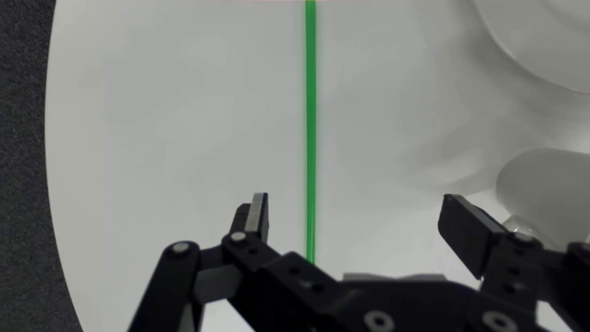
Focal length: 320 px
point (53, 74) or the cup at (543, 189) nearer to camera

The cup at (543, 189) is in front.

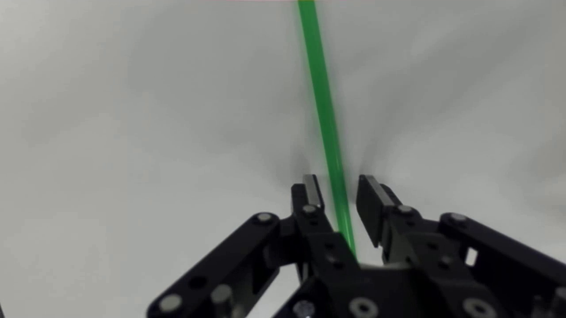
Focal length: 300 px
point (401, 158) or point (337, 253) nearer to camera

Point (337, 253) is in front.

